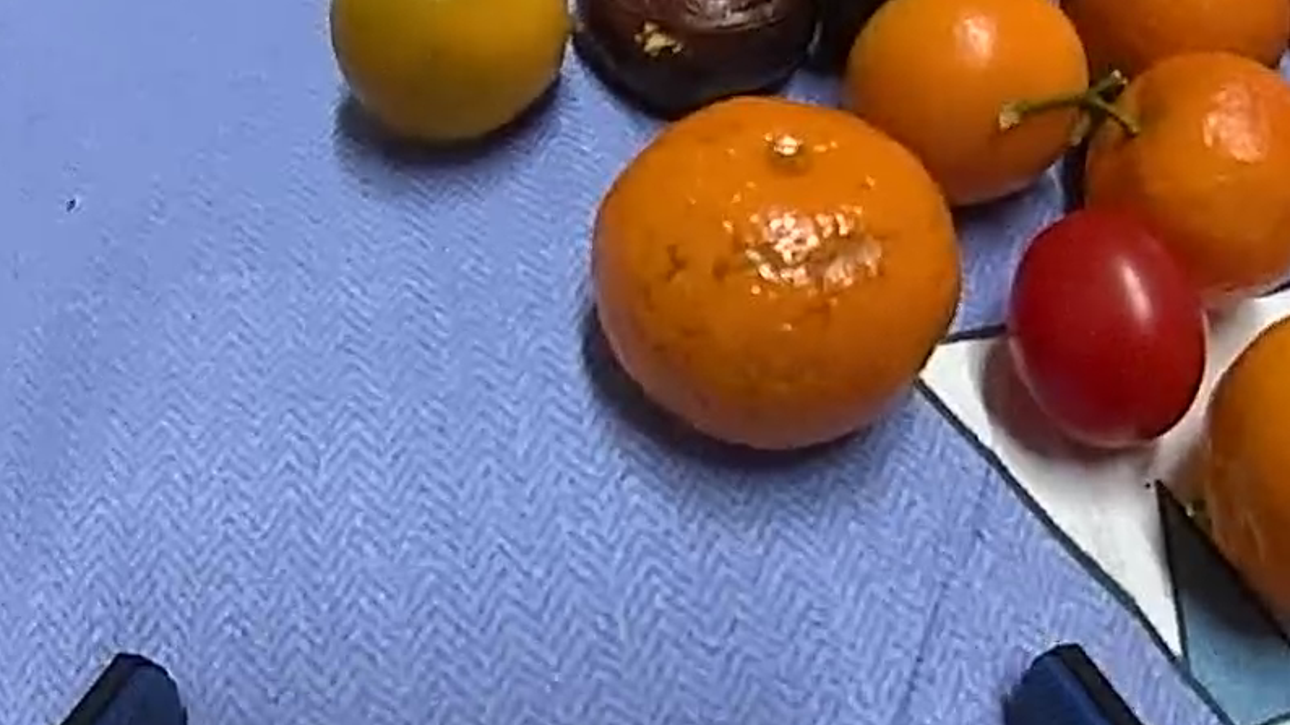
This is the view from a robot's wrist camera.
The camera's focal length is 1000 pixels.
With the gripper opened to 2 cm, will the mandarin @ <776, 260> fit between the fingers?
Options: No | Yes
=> No
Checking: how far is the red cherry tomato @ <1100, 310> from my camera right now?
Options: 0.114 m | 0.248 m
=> 0.114 m
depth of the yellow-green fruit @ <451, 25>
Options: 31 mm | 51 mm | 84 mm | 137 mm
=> 137 mm
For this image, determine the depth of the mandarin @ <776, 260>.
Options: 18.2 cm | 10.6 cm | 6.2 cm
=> 10.6 cm
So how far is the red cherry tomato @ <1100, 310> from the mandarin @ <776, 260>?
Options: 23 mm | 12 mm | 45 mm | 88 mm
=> 45 mm
